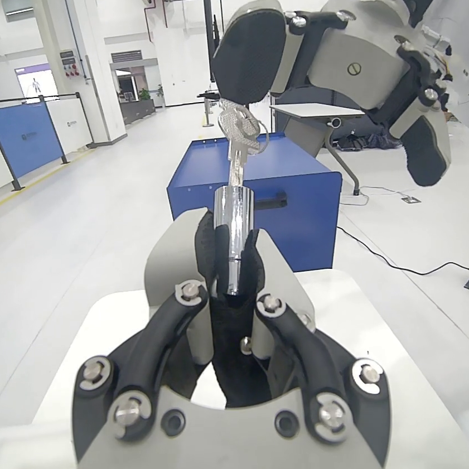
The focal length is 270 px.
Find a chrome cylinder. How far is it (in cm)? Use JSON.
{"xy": [232, 203], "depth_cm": 12.7}
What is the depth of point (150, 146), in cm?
524.5
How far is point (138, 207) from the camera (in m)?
2.689
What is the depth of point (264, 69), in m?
0.157
